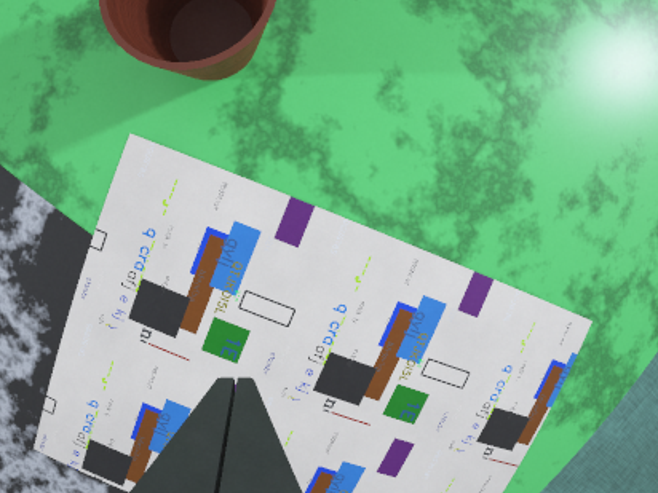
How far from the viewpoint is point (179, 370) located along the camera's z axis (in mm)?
274

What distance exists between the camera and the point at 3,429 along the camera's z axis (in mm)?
269

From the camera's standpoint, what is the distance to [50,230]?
0.257 metres

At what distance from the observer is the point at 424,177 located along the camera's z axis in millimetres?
274

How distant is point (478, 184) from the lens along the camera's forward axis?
27.7cm

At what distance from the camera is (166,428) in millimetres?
278

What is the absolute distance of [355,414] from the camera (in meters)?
0.287

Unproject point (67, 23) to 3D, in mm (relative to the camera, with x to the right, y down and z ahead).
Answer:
(-145, -126, 242)

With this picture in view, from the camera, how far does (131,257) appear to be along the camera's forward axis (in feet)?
0.863

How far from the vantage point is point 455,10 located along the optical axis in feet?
0.863

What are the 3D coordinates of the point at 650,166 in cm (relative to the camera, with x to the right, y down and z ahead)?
(21.1, -4.9, 28.8)
